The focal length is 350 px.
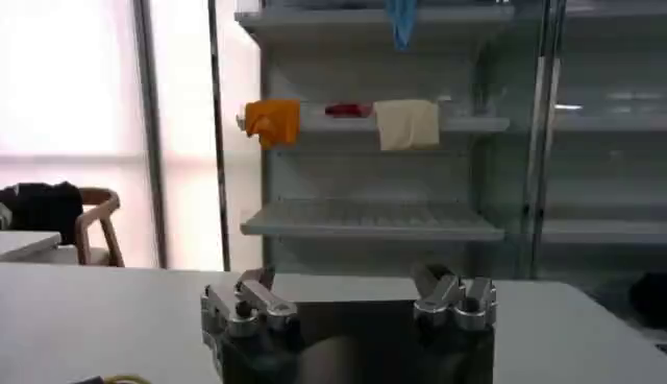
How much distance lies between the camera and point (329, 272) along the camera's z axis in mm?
1605

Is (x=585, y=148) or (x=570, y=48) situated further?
(x=585, y=148)

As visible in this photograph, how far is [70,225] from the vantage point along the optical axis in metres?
1.71

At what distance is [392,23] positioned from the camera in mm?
1097

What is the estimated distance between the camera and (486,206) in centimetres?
142.5

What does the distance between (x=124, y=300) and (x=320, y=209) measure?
902 mm

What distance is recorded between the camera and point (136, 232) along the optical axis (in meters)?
1.98

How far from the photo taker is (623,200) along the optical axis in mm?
1427

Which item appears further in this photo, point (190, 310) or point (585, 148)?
point (585, 148)

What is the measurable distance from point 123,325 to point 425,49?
1.38m

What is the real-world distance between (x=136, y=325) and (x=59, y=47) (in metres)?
2.03

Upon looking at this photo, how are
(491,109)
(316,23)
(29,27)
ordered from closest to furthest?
(316,23) → (491,109) → (29,27)

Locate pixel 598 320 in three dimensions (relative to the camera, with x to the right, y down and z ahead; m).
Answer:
(0.382, 0.178, 0.499)

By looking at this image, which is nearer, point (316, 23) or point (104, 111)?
point (316, 23)

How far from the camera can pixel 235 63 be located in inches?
66.92

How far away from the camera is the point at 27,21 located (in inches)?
71.20

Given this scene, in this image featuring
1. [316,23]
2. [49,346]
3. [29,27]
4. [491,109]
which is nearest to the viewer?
[49,346]

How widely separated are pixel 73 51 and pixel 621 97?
2.52m

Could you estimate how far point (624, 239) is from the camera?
1.12 metres

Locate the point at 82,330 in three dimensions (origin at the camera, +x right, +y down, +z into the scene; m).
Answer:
(-0.356, 0.184, 0.477)

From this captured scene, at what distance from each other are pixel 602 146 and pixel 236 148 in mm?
1636

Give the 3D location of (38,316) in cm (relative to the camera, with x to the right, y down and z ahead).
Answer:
(-45.1, 17.7, 51.4)

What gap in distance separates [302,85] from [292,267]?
0.82 meters
